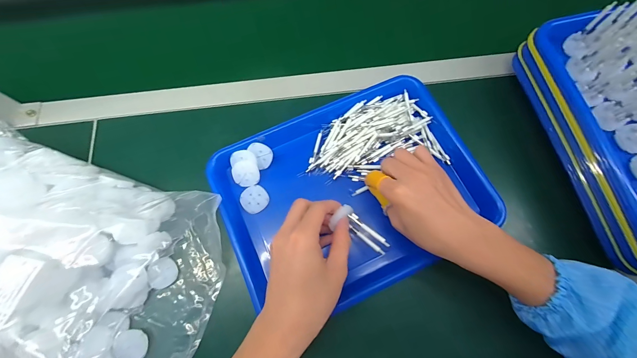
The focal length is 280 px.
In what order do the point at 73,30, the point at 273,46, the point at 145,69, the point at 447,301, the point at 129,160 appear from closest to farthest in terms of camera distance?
the point at 447,301, the point at 129,160, the point at 73,30, the point at 145,69, the point at 273,46

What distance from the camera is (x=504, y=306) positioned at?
1.051 feet

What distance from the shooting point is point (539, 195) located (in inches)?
16.10

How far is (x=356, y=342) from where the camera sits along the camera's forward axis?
1.096 ft

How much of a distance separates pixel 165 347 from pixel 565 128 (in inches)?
22.20

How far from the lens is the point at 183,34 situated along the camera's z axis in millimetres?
723

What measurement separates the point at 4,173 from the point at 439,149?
543 millimetres

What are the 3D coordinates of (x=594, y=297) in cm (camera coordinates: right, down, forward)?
(25.1, 10.8, 25.3)

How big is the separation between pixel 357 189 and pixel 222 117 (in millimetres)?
255

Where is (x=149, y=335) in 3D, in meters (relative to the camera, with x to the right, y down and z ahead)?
(-0.204, 0.188, 0.334)

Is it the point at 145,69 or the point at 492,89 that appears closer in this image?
the point at 492,89

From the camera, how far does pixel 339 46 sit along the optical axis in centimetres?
106.3

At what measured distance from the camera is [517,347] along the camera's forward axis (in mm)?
314

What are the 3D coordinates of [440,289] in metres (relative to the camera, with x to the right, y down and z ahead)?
(0.151, 0.138, 0.344)

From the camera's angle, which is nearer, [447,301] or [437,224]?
[437,224]

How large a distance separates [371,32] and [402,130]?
82.6cm

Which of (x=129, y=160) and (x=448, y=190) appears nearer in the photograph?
(x=448, y=190)

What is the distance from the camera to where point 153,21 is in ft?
2.25

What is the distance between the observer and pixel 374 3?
0.99m

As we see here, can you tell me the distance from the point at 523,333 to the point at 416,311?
11.5cm

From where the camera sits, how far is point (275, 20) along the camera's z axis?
792 mm

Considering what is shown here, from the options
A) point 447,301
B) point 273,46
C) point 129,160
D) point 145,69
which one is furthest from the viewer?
point 273,46

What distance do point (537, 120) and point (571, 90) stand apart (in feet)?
0.18
